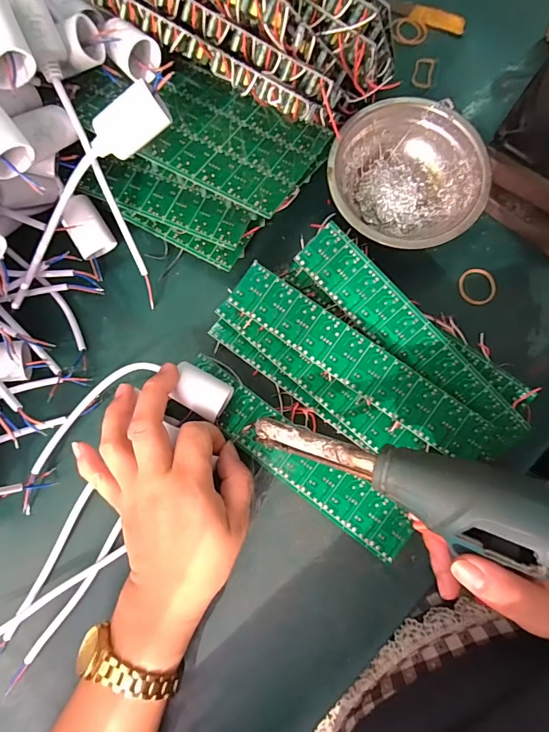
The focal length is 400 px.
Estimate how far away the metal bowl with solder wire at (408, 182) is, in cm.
34.0
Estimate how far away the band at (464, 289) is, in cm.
34.5
